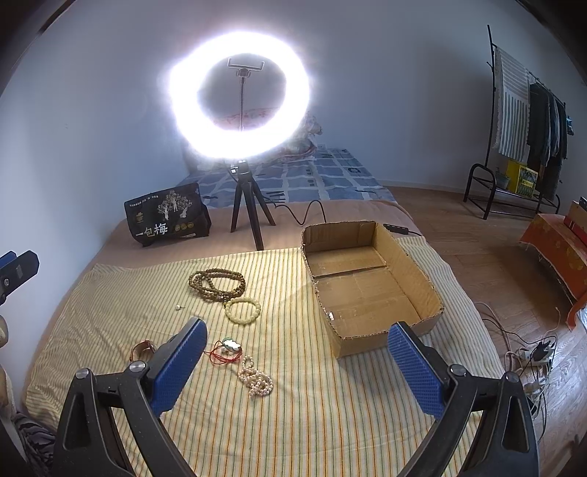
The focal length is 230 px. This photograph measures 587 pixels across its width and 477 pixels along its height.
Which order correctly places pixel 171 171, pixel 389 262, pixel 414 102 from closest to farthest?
pixel 389 262, pixel 171 171, pixel 414 102

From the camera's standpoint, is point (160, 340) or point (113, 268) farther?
point (113, 268)

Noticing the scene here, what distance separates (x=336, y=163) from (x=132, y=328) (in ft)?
3.978

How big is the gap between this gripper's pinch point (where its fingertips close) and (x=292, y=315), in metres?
0.234

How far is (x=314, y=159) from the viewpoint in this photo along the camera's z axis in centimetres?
125.5

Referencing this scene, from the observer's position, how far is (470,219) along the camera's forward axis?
4.256 feet

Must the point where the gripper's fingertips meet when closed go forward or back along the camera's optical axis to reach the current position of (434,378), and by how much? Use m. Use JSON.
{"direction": "back", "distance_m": 0.070}

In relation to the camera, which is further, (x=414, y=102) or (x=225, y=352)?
(x=414, y=102)

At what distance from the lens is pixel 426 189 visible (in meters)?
1.756

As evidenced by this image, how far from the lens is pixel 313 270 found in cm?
42.9

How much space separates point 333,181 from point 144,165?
33.21 inches

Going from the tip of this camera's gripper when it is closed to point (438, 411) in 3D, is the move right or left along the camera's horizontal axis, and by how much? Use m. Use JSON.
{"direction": "right", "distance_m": 0.048}

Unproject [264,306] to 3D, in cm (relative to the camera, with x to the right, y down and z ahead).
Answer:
(-5.2, 8.7, 37.1)

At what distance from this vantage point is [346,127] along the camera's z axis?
1.511m

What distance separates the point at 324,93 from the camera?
4.453ft

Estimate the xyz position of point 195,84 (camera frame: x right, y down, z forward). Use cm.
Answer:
(-19.3, -33.0, 31.3)

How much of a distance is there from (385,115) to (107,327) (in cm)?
197.9

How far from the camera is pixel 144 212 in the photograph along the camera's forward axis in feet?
1.652

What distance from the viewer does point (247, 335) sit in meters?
0.326

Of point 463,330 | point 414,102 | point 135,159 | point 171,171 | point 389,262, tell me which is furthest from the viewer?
point 414,102

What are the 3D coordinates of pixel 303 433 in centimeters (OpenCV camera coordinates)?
(1.0, 21.2, 20.6)

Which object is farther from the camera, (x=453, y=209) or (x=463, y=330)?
(x=453, y=209)

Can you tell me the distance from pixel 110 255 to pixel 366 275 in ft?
2.299

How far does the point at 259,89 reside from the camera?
50.56 inches

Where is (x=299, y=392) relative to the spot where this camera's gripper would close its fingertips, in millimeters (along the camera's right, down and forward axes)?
(4, 140, 122)

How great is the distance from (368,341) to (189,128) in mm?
469

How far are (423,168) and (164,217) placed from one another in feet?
6.469
